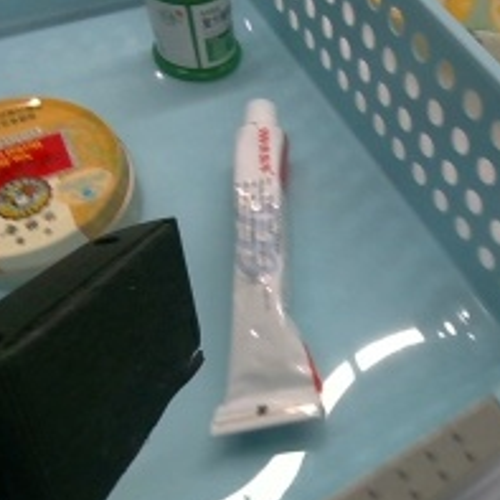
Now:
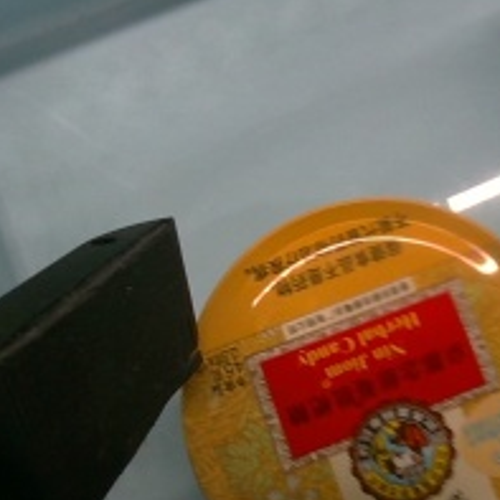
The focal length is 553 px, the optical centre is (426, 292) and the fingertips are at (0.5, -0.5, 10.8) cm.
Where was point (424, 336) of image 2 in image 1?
[42, 150]
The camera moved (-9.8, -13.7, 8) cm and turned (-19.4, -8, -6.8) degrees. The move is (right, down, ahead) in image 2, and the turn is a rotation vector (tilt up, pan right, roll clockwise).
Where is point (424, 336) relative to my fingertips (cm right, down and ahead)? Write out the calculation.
Match in image 1: (42, 150)
Lens distortion: small
With the camera's turn undone = (42, 150) rotated by (19.4, 8, 6.8) degrees = (126, -101)
Parallax in y = -101 − 336 = -437 px
Pixels from centre = -101 − 292 = -393 px
Depth = (focal length × move down − pixels from centre × move ahead) / parallax = (553 × (-13.7) − (-393) × 8) / (-437) = (-7576.1 − (-3144)) / (-437) = -4432.1 / (-437) = 10.1 cm
Right of the camera = (x − centre x) × depth / focal length = (424 − 426) × 10.1 / 553 = 0.0 cm
Down from the camera = (y − centre y) × depth / focal length = (336 − 292) × 10.1 / 553 = 0.8 cm
Offset = (right, down, depth) − fingertips = (0.0, 0.8, 10.1) − (0.5, -0.5, 10.8) = (-0.5, 1.3, -0.7) cm
Would the fingertips close on that exact spot? maybe
